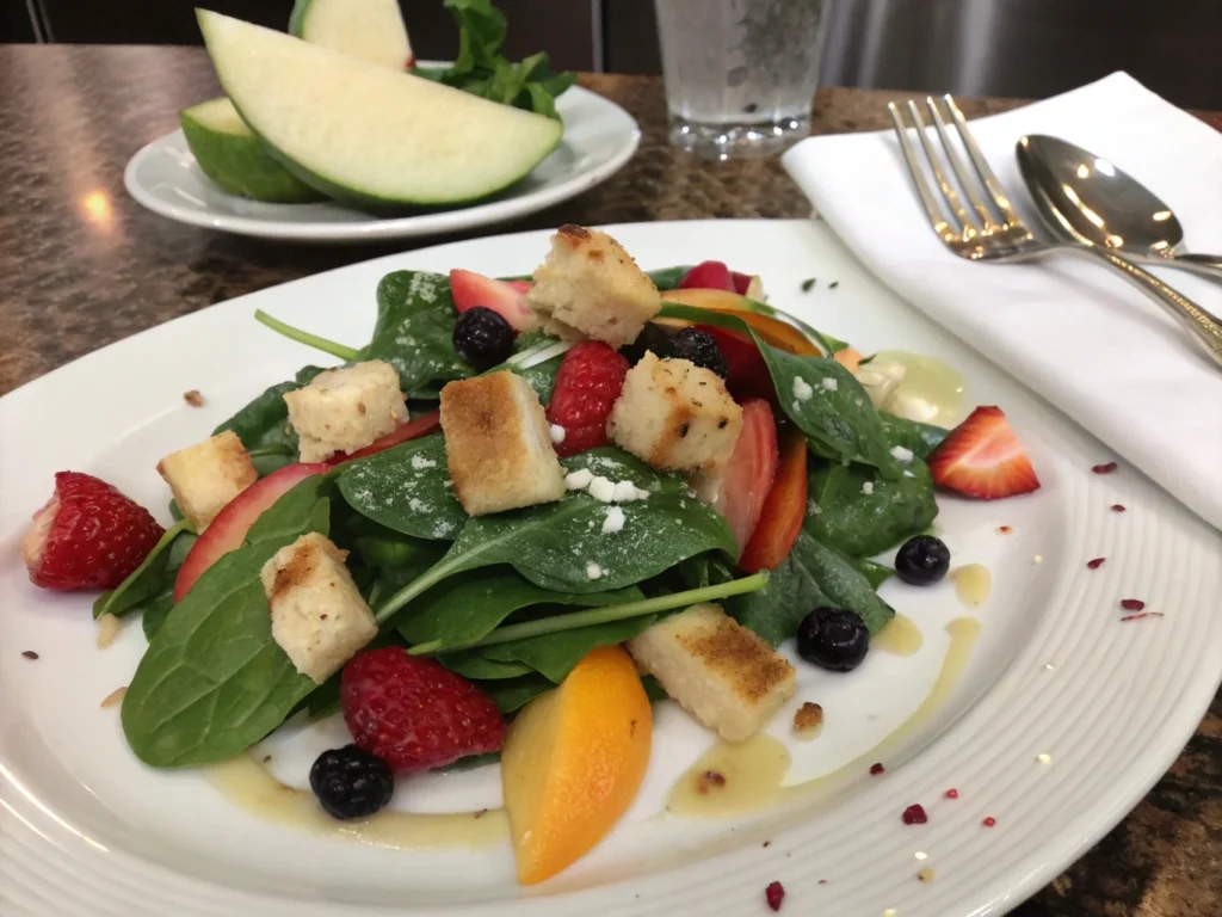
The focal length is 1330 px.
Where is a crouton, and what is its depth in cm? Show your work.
Pixel: (716, 670)
Opposite edges: (646, 631), (781, 706)
Size in the image = √((781 − 646)² + (706 − 631)²) = 154 px
Physical size ≈ 3.1 cm
Distance = focal length × physical size / size in the image = 1330 × 3.1 / 154 = 26.8 cm
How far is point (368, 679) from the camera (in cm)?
26.2
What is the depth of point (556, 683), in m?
0.266
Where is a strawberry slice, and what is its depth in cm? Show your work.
Pixel: (750, 471)
Opposite edges: (739, 546), (763, 399)
Size in the image = √((763 − 739)² + (546 − 399)²) = 149 px
Physical size ≈ 3.4 cm
Distance = focal length × physical size / size in the image = 1330 × 3.4 / 149 = 30.3 cm
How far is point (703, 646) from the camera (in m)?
0.267
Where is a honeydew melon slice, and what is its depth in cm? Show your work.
Pixel: (369, 119)
Opposite edges: (215, 65), (526, 171)
Size in the image = √((526 − 215)² + (171 − 65)²) = 329 px
Physical size ≈ 11.3 cm
Distance = focal length × physical size / size in the image = 1330 × 11.3 / 329 = 45.7 cm
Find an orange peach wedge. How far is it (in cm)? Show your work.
Pixel: (574, 762)
Opposite edges: (523, 884), (623, 650)
Size in the image = √((623 − 523)² + (884 − 650)²) = 254 px
Physical size ≈ 4.8 cm
Distance = focal length × physical size / size in the image = 1330 × 4.8 / 254 = 25.1 cm
